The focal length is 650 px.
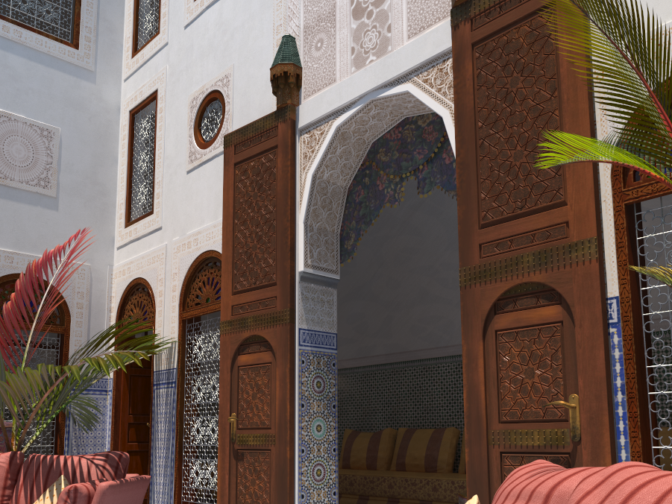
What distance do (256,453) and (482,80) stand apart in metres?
2.11

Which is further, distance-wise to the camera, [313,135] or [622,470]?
[313,135]

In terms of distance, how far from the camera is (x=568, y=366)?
220 cm

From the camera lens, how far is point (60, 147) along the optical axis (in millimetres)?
5174

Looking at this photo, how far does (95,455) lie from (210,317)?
202 inches

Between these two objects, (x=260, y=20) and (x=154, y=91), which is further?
(x=154, y=91)

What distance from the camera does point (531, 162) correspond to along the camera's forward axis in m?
2.48

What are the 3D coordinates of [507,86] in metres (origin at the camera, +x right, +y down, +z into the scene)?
(0.67, -0.63, 2.63)

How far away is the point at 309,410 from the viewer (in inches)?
131

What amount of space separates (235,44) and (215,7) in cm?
46

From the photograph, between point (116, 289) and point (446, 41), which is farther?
point (116, 289)

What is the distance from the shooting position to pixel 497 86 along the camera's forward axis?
267 cm

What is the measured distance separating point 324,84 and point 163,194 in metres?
1.73

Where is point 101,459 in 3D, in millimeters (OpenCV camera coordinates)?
(-1193, 1049, 3230)

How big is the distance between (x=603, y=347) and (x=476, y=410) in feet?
1.78

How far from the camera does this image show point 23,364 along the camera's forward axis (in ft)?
12.1

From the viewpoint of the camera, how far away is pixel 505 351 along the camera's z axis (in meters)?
2.40

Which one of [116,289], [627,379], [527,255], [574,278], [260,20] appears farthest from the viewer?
[116,289]

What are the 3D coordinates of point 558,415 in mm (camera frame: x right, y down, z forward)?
(769, 562, 2189)

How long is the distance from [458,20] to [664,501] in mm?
2522

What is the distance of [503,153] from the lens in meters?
2.58

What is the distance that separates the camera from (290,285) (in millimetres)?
3419

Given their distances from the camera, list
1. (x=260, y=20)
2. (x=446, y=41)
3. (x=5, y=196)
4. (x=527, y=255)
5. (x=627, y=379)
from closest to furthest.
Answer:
1. (x=627, y=379)
2. (x=527, y=255)
3. (x=446, y=41)
4. (x=260, y=20)
5. (x=5, y=196)
